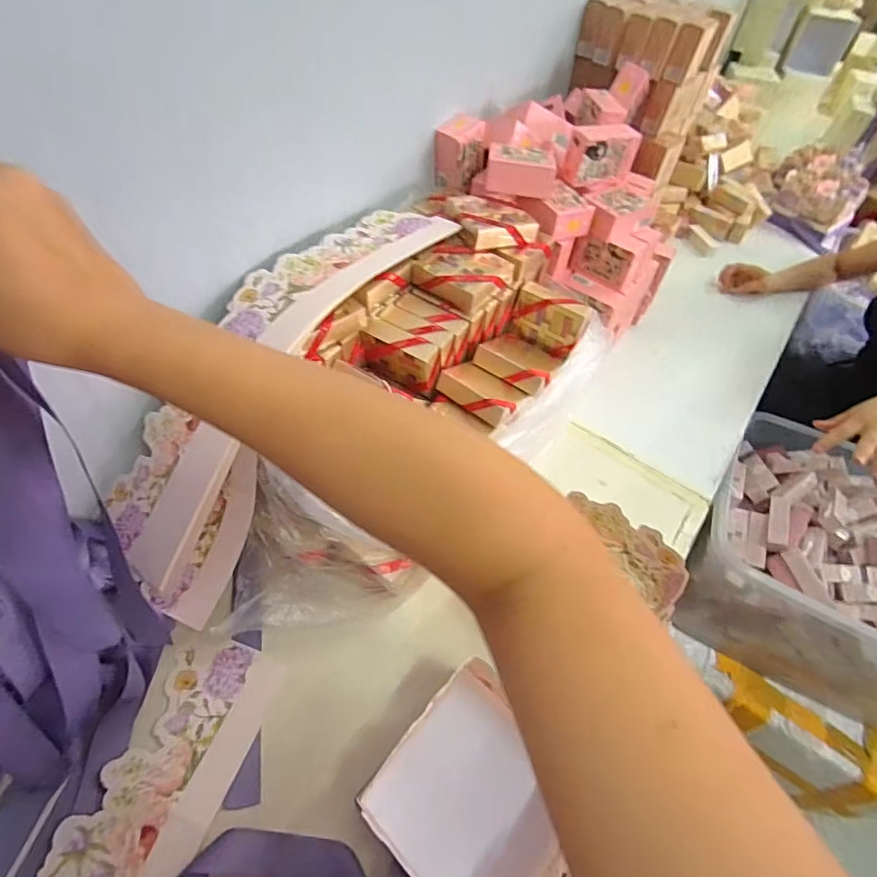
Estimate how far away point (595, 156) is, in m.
0.837
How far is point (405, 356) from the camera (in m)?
0.695
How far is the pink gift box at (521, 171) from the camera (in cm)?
84.0
